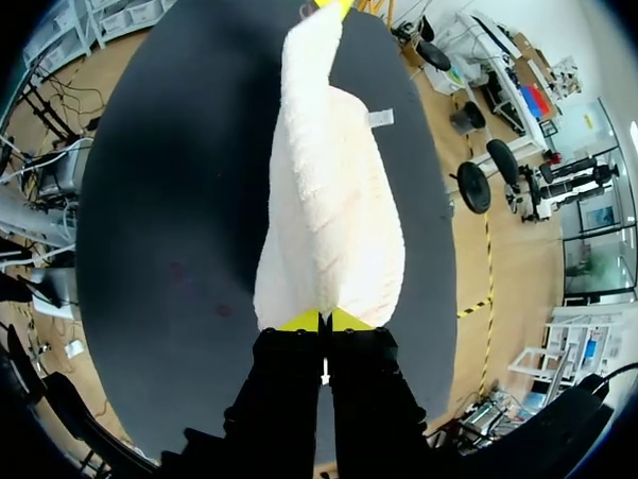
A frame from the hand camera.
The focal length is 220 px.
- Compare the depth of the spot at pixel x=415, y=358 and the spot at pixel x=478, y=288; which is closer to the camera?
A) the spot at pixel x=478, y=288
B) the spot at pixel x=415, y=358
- B
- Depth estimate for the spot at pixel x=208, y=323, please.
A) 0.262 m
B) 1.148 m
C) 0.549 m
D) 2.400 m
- A
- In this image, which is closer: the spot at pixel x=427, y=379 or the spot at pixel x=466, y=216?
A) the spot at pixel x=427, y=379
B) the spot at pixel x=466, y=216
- A
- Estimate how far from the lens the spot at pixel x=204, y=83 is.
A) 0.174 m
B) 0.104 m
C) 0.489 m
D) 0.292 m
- D
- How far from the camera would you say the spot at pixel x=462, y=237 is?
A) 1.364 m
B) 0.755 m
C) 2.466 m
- A
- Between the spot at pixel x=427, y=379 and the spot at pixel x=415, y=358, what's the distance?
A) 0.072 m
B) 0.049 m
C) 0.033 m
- A
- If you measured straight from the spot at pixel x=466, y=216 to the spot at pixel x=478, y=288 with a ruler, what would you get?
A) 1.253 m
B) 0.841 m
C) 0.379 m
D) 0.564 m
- D
